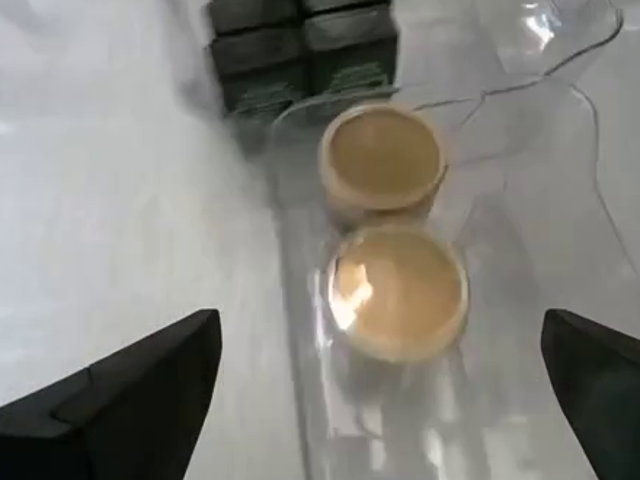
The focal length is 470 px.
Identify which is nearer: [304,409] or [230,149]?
[304,409]

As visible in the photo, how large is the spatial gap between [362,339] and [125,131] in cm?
27.9

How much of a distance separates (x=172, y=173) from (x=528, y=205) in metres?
0.26

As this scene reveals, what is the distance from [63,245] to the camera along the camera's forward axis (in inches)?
13.16

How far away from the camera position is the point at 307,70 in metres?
0.31

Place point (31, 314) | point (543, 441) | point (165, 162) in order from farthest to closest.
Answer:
point (165, 162) → point (31, 314) → point (543, 441)

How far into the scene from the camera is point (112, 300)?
315mm

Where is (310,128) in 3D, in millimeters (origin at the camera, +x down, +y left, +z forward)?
(-85, 7, 365)

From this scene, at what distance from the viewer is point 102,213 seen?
1.127 ft

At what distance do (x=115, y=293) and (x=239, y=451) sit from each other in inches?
5.21

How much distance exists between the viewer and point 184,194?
0.35m

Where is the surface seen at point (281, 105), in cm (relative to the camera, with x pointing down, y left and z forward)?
(-9.5, 2.7, 33.8)

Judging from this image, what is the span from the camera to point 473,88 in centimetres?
37.6

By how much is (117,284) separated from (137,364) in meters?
0.27

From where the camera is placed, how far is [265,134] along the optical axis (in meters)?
0.36

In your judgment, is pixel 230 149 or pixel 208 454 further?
pixel 230 149

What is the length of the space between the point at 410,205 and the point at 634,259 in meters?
0.20

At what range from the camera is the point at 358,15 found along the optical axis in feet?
0.98

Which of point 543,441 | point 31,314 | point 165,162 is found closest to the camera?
point 543,441

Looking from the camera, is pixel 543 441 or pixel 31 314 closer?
pixel 543 441

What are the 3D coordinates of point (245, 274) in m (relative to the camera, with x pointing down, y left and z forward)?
(0.023, 0.050, 0.317)

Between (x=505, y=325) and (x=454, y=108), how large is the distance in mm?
175

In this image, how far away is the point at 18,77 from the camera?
40.3cm
